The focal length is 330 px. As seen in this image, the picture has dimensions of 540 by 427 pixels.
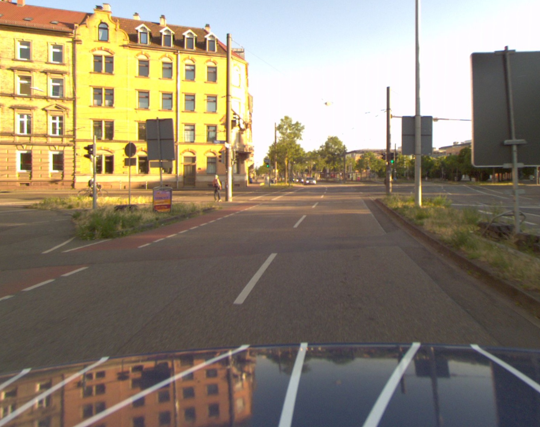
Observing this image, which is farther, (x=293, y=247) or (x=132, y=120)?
(x=132, y=120)

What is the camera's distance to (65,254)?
844 centimetres

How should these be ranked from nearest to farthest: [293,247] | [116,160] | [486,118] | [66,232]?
1. [486,118]
2. [293,247]
3. [66,232]
4. [116,160]

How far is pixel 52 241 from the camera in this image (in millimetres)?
10098

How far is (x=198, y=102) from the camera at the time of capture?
36.9m

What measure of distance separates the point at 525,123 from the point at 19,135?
4074 centimetres

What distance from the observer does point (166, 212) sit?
13.3 m

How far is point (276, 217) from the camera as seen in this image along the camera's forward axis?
13.3 meters

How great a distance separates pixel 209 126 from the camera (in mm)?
37602

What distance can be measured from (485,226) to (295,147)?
1682 inches

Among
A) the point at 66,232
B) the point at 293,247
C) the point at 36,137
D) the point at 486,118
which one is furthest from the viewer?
the point at 36,137

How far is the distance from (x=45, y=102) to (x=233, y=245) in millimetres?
35101

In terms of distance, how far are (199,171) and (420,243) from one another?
32760 millimetres

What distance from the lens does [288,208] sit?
54.7 ft

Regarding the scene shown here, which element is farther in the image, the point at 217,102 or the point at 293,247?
the point at 217,102

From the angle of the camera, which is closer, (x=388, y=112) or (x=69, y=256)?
(x=69, y=256)

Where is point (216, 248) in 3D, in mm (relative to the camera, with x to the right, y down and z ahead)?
(-1206, 807, 8241)

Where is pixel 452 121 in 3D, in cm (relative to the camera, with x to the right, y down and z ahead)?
(1425, -710, 2381)

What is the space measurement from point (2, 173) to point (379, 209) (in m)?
35.9

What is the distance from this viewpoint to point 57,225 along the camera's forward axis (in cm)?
1318

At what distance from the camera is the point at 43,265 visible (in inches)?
293

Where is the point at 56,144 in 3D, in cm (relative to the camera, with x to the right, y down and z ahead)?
(-2077, -698, 3465)

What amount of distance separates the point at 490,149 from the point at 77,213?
1696 centimetres
